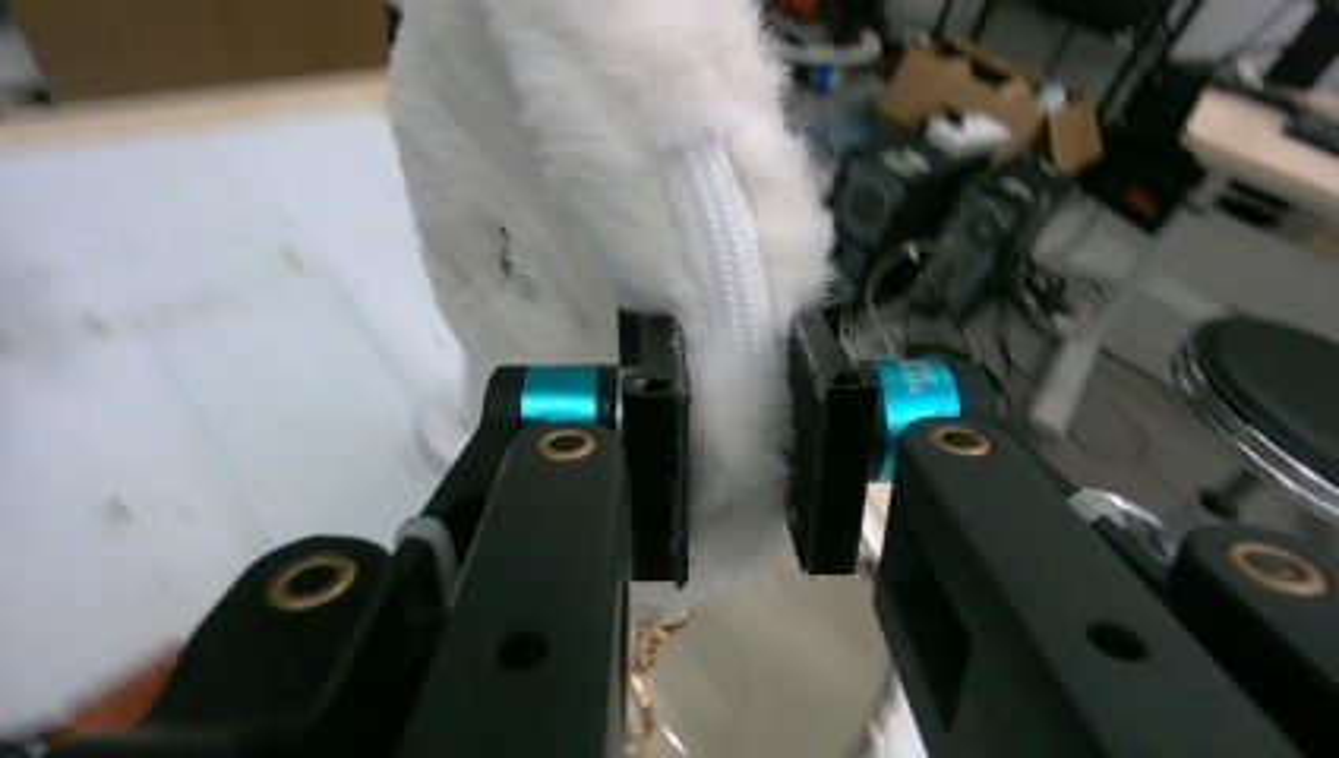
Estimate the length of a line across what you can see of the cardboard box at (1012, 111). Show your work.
True size ≈ 71.3 cm
Edge pixels: (897, 72), (1100, 142)
Apparent size = sqrt((1100 - 897)^2 + (142 - 72)^2) = 215 px
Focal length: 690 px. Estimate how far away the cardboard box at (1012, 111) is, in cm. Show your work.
Distance from the camera = focal length * true size / apparent size = 690 * 71.3 / 215 = 228.8 cm
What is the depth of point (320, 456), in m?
0.309
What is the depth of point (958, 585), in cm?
6.1
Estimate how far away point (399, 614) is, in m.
0.057
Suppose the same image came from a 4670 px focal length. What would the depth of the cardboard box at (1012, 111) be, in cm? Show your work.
Distance from the camera = focal length * true size / apparent size = 4670 * 71.3 / 215 = 1548.7 cm
